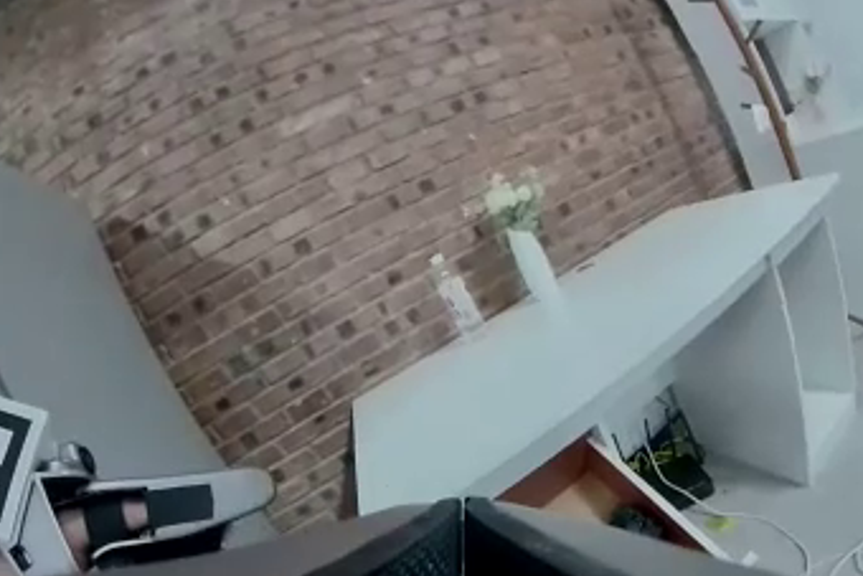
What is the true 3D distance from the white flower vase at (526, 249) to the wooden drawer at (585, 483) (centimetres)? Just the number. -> 53.3
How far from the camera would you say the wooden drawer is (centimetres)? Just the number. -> 58.0
